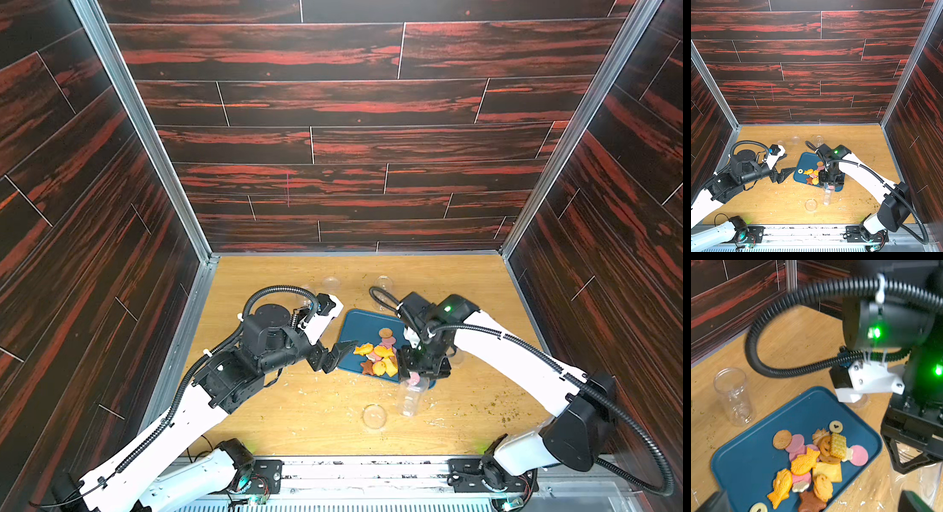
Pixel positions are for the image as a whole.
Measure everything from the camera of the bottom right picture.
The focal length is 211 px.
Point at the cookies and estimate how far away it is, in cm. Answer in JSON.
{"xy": [810, 463], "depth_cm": 40.3}
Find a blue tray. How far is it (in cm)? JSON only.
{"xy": [749, 469], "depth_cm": 41.5}
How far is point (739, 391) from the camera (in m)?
0.41
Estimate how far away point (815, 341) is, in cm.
69.6
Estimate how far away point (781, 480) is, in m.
0.39
